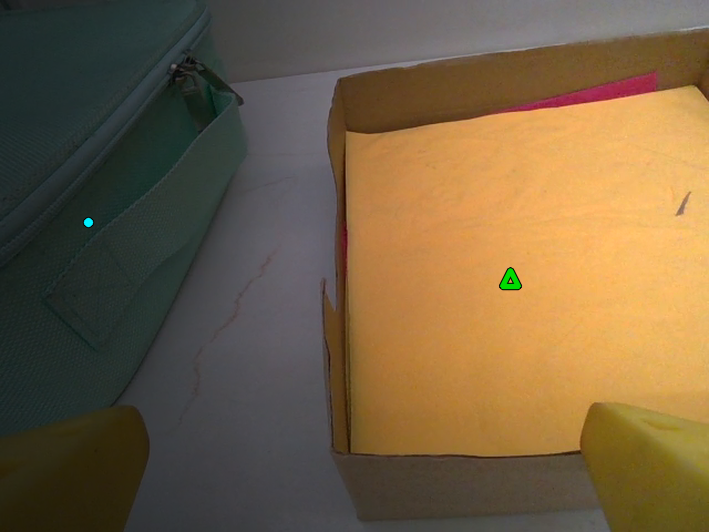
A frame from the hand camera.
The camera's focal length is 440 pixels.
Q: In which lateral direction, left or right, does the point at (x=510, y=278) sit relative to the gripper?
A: right
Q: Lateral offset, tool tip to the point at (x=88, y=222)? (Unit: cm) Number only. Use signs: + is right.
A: -10.1
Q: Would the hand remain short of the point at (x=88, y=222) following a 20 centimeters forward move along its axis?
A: no
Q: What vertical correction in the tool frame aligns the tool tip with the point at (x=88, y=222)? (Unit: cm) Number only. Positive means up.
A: 1.7
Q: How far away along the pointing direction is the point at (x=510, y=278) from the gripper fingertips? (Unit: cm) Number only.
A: 8.9
